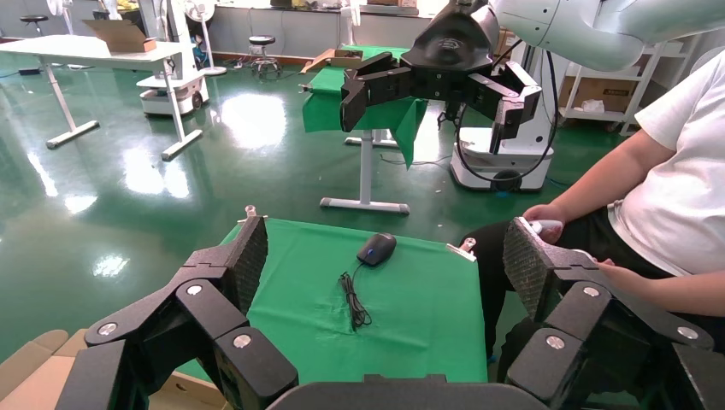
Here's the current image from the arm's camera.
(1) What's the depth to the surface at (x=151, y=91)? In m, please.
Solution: approx. 3.45 m
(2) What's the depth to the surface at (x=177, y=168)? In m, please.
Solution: approx. 2.60 m
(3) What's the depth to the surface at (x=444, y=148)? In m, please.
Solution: approx. 2.94 m
